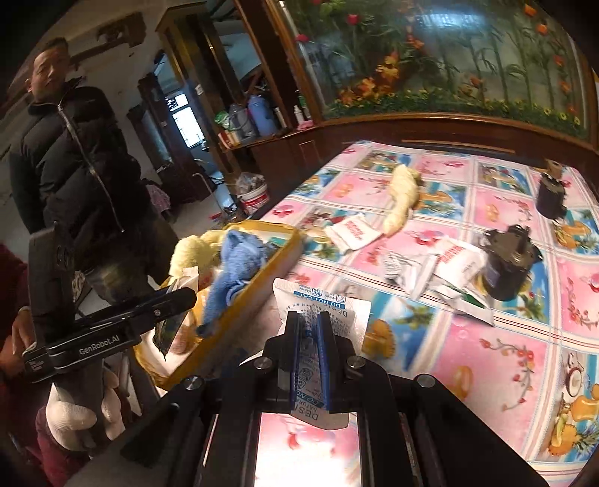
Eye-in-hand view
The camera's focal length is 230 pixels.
Query: Pixel (239, 136) — depth? Use meters. Answer in JSON.
Result: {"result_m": 1.70}
Query: Find the distance between pixel (280, 124) and the camera. Use meters. Answer in JSON.
Result: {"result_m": 1.58}
Query: From the viewpoint of this shot, is pixel (182, 115) under 8.6 m away? Answer in JSON.
Result: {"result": true}
